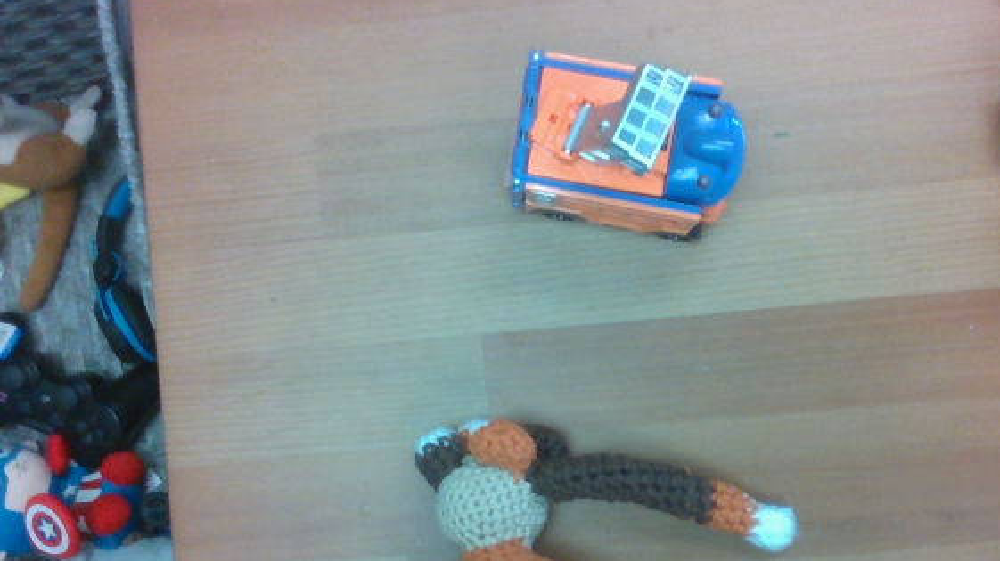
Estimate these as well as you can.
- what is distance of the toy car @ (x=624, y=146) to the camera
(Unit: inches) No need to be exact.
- 15 inches
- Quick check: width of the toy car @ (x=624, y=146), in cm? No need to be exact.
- 8 centimeters
